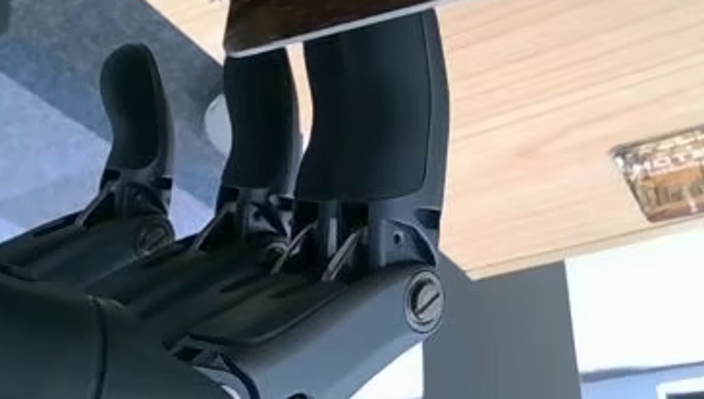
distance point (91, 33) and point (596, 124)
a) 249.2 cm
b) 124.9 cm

b)

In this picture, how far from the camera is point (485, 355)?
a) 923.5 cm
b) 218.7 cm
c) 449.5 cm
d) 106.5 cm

d)

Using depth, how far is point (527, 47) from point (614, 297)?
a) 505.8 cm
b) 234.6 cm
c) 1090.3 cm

b)

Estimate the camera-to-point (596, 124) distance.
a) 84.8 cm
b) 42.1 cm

b)

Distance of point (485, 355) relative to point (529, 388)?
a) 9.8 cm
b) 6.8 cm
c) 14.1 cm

b)

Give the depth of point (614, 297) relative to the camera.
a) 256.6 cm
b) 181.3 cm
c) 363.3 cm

a)

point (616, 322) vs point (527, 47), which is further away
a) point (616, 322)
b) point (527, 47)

a)

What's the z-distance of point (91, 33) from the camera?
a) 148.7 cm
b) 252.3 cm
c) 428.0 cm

a)

